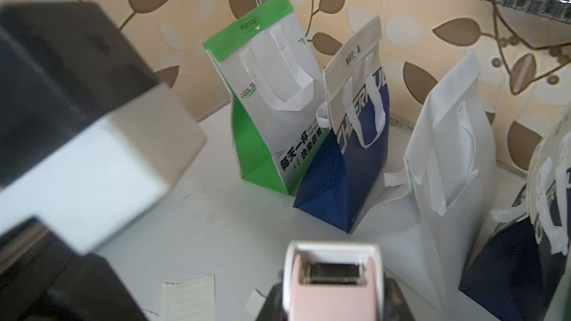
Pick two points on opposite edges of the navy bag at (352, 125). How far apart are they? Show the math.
Real span ≈ 31.7 cm
Endpoints: (329, 223), (378, 18)
Apparent span = √((378 - 329)² + (223 - 18)²) = 211 px
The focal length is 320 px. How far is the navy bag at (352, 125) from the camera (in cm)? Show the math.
Depth = focal length · real span / apparent span = 320 · 31.7 / 211 = 48.1 cm
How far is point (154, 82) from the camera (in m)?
0.081
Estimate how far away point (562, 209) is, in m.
0.371
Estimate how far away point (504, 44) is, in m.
0.543
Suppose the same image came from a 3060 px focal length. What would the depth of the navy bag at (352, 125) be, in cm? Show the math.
Depth = focal length · real span / apparent span = 3060 · 31.7 / 211 = 459.7 cm
